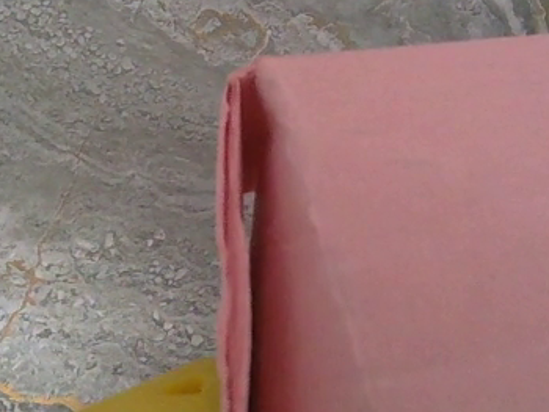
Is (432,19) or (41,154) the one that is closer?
(41,154)

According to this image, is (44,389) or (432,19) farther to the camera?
(432,19)

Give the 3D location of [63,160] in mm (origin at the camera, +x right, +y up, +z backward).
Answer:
(-55, 12, -157)

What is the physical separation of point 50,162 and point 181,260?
0.146 ft

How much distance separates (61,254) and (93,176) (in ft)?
0.072

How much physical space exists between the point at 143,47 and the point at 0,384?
0.314 ft

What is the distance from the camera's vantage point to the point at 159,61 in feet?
0.540

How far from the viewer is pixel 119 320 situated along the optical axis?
6.59 inches

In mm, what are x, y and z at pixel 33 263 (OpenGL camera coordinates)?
(-62, -15, -157)

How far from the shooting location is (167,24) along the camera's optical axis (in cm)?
16.4

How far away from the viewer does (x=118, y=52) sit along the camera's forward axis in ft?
0.525

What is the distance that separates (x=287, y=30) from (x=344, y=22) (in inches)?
0.75

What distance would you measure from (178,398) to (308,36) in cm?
13.0

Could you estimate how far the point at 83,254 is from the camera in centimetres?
16.2

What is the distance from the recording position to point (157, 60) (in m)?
0.164

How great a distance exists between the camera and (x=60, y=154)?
157 millimetres

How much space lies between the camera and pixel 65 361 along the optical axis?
0.534ft

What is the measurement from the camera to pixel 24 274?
0.156 m

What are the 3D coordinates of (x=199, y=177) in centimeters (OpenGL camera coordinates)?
(-2.1, 0.8, -17.2)

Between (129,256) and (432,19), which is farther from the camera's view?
(432,19)

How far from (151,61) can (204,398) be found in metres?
0.111
